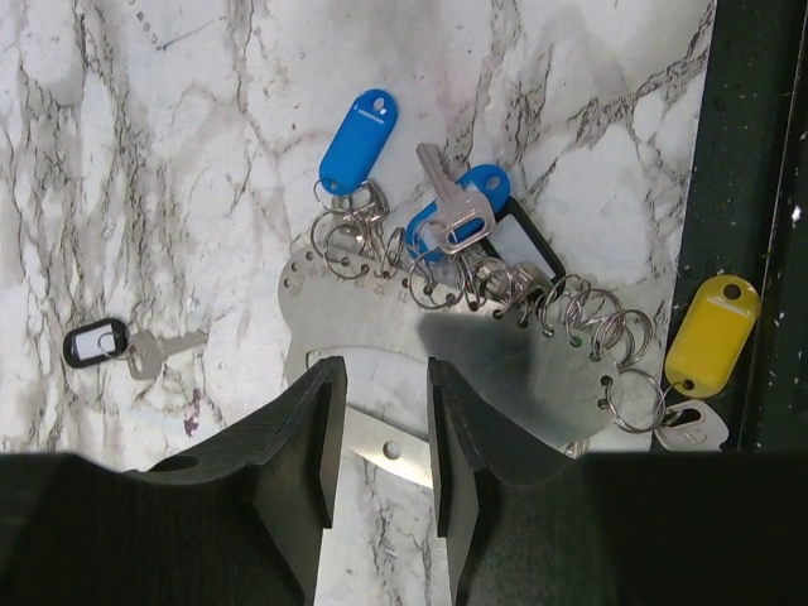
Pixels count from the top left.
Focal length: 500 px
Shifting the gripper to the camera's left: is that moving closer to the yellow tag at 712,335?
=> No
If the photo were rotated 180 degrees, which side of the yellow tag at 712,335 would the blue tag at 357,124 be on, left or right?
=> Right
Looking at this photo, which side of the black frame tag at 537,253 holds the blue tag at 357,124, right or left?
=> Left
